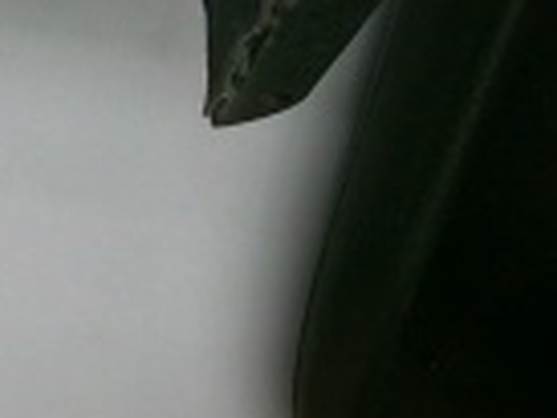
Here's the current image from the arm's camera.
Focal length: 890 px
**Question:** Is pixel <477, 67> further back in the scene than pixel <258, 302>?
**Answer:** no

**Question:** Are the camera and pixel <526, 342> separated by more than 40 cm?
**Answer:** no

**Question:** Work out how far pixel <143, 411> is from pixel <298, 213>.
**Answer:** approx. 5.5 cm

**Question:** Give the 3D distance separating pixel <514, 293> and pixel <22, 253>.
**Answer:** approx. 8.2 cm

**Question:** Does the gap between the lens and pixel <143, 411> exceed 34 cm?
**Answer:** no

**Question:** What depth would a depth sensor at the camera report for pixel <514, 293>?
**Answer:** approx. 16.2 cm

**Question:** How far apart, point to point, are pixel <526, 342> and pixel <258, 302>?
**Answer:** approx. 4.6 cm

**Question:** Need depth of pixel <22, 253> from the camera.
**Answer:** approx. 14.9 cm

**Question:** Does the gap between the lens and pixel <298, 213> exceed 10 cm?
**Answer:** yes

